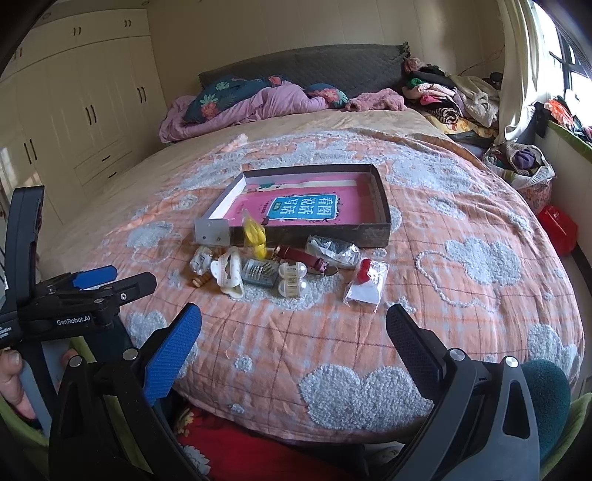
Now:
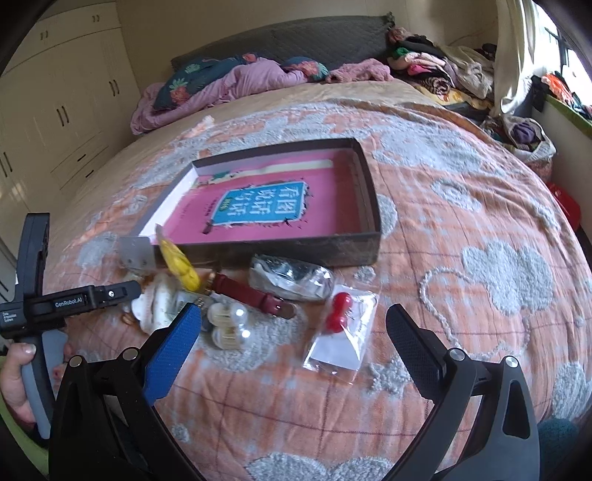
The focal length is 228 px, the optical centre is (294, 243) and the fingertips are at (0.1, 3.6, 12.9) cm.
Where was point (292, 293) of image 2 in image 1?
[334, 260]
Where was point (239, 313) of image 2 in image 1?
[301, 268]
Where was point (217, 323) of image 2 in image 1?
[285, 275]
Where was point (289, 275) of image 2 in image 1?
[333, 248]
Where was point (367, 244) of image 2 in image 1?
[382, 231]
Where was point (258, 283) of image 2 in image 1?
[312, 252]
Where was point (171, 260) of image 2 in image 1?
[253, 232]
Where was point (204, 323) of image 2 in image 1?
[270, 280]
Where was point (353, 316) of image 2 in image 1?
[374, 273]
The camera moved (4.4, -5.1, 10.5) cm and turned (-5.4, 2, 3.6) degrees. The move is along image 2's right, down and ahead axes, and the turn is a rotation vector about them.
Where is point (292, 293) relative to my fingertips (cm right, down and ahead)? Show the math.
In image 1: (334, 260)
Lens distortion: small
Without the rotation = (334, 260) rotated by (5.4, -2, -3.6) degrees = (326, 236)
Disparity in y = 236 - 293 = -57 px
Pixels from centre = 236 - 243 = -7 px
Depth = (focal length × move down - pixels from centre × move ahead) / disparity = (228 × (-5.1) - (-7) × 10.5) / (-57) = (-1162.8 - (-73.5)) / (-57) = -1089.3 / (-57) = 19.1 cm
Right of the camera = (x - centre x) × depth / focal length = (292 - 294) × 19.1 / 228 = -0.2 cm
Down from the camera = (y - centre y) × depth / focal length = (293 - 243) × 19.1 / 228 = 4.2 cm
From the fingertips = (right, down, depth) - fingertips = (-0.2, 4.2, 19.1) - (0.1, 3.6, 12.9) = (-0.3, 0.6, 6.2) cm
Between the fingers? no
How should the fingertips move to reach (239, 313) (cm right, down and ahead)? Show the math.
In image 1: (301, 268)
Lens distortion: small
Without the rotation = (301, 268) rotated by (5.4, -2, -3.6) degrees = (294, 246)
Disparity in y = 246 - 313 = -67 px
Pixels from centre = 246 - 243 = 3 px
Depth = (focal length × move down - pixels from centre × move ahead) / disparity = (228 × (-5.1) - 3 × 10.5) / (-67) = (-1162.8 - 31.5) / (-67) = -1194.3 / (-67) = 17.8 cm
Right of the camera ≈ -4.5 cm
Down from the camera ≈ 5.9 cm
From the fingertips = (right, down, depth) - fingertips = (-4.5, 5.9, 17.8) - (0.1, 3.6, 12.9) = (-4.6, 2.3, 4.9) cm
Between the fingers? no
